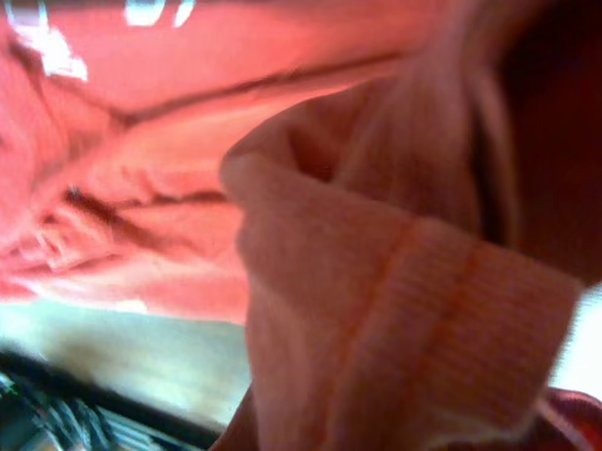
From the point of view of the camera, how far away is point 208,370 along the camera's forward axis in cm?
36.8

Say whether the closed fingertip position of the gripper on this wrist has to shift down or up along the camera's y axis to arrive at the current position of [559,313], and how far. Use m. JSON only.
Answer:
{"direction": "up", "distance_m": 0.020}

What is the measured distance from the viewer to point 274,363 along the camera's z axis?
0.09m

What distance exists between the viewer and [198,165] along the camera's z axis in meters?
0.26

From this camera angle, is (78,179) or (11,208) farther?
(11,208)

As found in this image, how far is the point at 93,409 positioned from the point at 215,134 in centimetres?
41.0

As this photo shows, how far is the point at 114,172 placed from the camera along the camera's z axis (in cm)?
29.7

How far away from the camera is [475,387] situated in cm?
6.3

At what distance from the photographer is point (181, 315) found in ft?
1.14

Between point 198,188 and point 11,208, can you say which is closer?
point 198,188

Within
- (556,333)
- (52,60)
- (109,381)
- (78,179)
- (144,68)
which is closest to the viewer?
(556,333)

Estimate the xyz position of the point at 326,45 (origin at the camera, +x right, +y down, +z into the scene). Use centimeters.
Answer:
(1.2, -8.6, 19.3)

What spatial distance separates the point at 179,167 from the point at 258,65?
93 millimetres

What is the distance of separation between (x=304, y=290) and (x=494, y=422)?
40 mm

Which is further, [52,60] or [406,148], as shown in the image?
[52,60]

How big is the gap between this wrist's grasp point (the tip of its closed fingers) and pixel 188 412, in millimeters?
383

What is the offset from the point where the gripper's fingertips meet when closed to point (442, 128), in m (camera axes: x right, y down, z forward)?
(0.040, -0.063, 0.021)

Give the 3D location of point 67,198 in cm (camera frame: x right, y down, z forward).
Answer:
(-18.9, -2.2, 32.8)

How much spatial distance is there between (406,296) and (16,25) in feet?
1.06

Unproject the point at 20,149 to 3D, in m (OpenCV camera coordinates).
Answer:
(-0.223, -0.060, 0.322)

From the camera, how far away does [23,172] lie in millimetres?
329

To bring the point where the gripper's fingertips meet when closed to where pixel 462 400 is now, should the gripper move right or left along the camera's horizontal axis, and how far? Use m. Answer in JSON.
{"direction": "right", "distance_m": 0.025}

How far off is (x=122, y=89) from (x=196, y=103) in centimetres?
5.8

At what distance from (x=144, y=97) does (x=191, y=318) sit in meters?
0.18

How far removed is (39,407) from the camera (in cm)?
52.9

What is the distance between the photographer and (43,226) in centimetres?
34.2

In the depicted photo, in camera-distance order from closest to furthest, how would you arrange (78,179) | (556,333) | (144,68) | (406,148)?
(556,333), (406,148), (144,68), (78,179)
